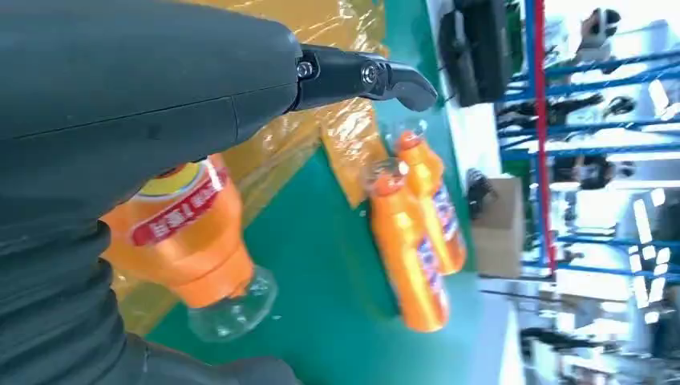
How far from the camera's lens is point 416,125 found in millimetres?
501

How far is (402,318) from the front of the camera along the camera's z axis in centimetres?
56.9
